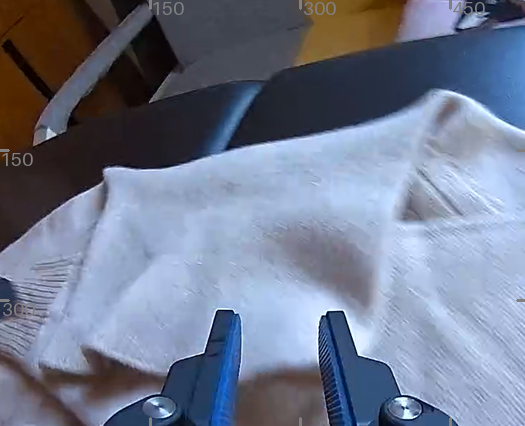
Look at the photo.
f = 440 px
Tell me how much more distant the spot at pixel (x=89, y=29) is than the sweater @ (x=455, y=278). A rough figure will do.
119 cm
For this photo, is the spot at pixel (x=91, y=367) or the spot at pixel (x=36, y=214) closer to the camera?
The spot at pixel (x=91, y=367)
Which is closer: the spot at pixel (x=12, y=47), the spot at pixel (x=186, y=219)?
The spot at pixel (x=186, y=219)
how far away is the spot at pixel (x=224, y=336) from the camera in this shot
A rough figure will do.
11 cm
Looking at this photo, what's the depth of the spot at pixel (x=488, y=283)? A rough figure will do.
16 cm
